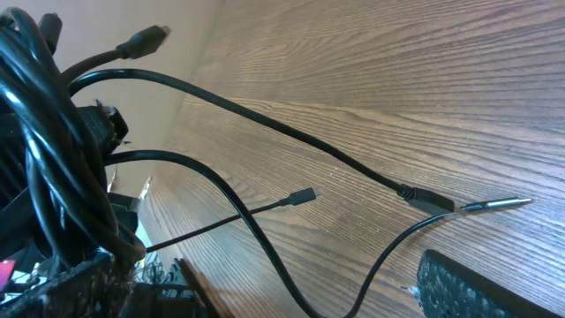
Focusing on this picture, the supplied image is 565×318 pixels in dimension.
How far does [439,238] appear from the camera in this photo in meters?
0.261

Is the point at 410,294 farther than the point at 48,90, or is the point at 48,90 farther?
the point at 410,294

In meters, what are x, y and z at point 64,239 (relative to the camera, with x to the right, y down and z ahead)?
(-0.067, 0.026, 0.089)

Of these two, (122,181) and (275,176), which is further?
(122,181)

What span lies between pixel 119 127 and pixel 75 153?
0.066 m

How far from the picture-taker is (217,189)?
0.587m

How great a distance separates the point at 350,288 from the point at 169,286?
1.070 ft

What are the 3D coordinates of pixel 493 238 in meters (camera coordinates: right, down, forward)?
(0.175, 0.066, 0.231)

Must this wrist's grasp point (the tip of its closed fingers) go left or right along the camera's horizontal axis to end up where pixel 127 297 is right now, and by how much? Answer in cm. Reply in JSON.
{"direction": "left", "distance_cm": 4.6}

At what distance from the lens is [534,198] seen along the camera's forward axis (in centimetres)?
22.1

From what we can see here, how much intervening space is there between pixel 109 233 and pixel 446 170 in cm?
28.3

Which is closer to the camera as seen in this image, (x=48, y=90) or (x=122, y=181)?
(x=48, y=90)

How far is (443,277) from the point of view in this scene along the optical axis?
81mm

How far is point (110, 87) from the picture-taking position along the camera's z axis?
823 millimetres

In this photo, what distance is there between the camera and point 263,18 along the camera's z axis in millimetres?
686

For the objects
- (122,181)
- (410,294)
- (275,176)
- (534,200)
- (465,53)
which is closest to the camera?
(534,200)

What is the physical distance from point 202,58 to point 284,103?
1.772ft

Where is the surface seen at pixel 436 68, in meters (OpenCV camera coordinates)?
(0.174, -0.099, 0.315)

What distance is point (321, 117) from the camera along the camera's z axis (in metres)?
0.427

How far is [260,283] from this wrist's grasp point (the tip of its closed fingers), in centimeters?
35.0

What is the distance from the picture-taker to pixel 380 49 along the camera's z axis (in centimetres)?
38.4

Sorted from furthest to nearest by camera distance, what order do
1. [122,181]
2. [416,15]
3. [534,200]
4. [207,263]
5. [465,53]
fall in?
[122,181], [207,263], [416,15], [465,53], [534,200]

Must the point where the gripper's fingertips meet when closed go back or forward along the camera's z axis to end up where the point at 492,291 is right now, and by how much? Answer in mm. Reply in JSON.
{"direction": "back", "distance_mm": 29}

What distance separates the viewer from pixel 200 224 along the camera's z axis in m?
0.596

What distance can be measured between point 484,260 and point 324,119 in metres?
0.256

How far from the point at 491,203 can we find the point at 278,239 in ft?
0.861

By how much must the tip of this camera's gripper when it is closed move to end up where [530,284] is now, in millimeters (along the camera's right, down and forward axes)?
(183, 58, 113)
